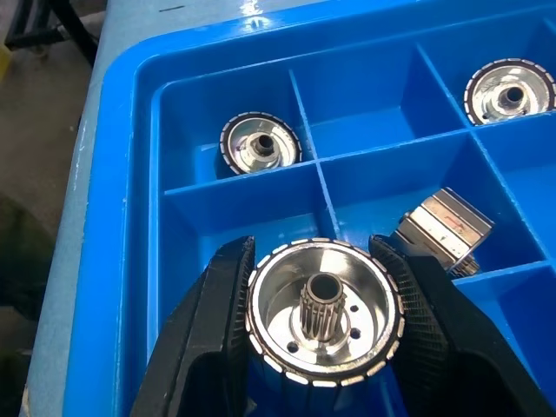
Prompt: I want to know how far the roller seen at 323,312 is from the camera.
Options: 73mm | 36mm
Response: 73mm

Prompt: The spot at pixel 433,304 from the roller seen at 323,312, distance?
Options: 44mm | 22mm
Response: 22mm

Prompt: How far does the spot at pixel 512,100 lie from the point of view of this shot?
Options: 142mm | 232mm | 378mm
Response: 142mm

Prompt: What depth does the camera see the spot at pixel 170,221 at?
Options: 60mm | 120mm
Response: 120mm

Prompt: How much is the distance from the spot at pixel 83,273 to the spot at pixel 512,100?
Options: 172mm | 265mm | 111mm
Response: 172mm

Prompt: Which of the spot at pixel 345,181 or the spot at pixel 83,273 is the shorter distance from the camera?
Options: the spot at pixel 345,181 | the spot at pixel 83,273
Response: the spot at pixel 83,273

